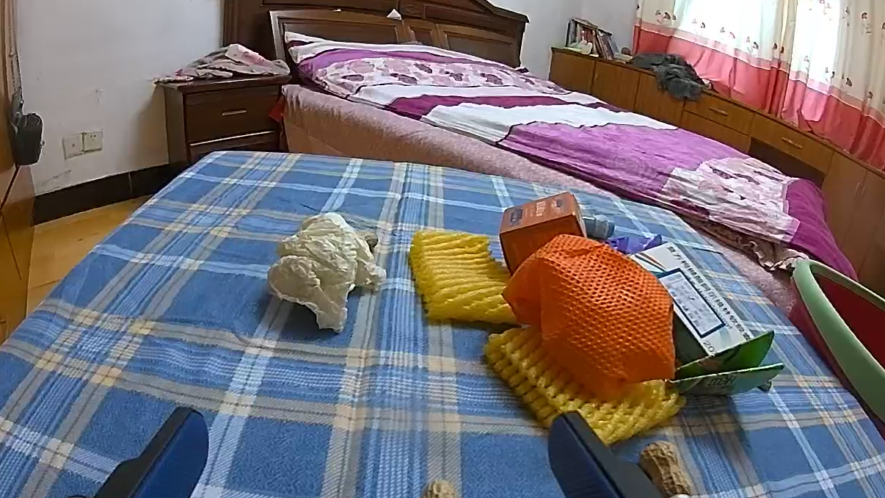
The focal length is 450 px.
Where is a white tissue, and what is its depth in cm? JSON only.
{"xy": [326, 258], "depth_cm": 21.6}
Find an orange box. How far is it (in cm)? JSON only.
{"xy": [530, 225], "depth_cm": 24.6}
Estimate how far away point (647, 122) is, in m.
1.769
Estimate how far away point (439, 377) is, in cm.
20.0
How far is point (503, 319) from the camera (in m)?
0.235
